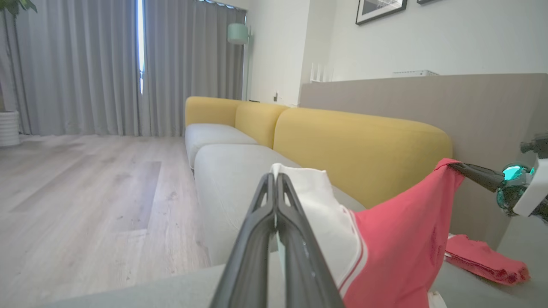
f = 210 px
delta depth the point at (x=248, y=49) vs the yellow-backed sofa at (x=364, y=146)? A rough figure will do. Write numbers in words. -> Eight feet
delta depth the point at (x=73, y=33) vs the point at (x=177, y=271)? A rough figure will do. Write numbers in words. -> Five feet
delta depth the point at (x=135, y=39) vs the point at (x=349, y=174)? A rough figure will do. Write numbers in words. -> Six feet
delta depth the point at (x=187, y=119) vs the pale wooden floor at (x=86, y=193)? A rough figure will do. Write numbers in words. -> Four feet
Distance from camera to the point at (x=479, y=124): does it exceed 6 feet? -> No
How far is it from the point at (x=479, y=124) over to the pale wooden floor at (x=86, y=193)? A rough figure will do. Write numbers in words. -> Seven feet
